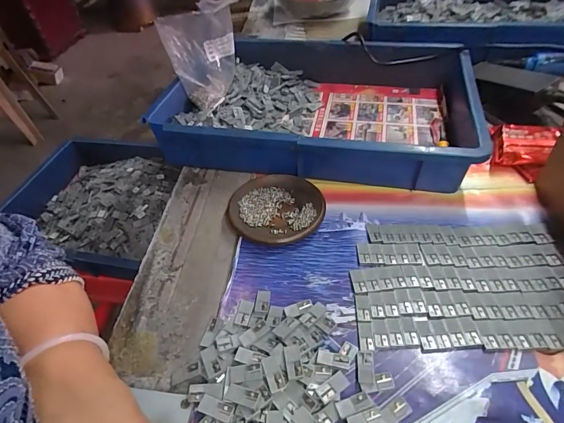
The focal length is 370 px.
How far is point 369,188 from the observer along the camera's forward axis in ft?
1.562

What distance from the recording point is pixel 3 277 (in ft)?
0.907

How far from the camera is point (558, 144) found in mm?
407

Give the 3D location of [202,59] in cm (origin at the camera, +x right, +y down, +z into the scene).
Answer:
(-12.2, -23.4, 56.1)

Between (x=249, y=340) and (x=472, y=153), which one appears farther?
(x=472, y=153)

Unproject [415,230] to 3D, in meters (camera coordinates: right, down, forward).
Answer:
(0.154, 0.022, 0.422)

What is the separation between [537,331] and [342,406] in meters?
0.191

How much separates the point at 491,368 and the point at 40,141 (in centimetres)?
219.9

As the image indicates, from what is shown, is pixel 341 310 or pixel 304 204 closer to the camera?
pixel 341 310

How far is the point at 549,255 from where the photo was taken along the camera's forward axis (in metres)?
0.383

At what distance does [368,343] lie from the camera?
0.333 meters

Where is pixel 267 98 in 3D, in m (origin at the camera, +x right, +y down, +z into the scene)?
(-0.025, -0.191, 0.618)

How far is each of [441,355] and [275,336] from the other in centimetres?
14.8

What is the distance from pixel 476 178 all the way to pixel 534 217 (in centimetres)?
8.2

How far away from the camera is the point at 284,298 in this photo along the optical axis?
37.2 cm

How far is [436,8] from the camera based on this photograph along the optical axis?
77.6 centimetres

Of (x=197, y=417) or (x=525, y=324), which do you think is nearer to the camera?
(x=197, y=417)

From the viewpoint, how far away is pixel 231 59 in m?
0.586

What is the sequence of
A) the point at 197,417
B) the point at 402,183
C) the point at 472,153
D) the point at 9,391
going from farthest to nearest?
the point at 402,183 > the point at 472,153 > the point at 197,417 > the point at 9,391

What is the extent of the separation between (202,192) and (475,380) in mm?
368

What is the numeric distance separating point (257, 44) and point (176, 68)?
164mm

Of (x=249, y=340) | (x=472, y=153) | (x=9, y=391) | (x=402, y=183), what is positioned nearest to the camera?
(x=9, y=391)

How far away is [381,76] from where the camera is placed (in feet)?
2.082
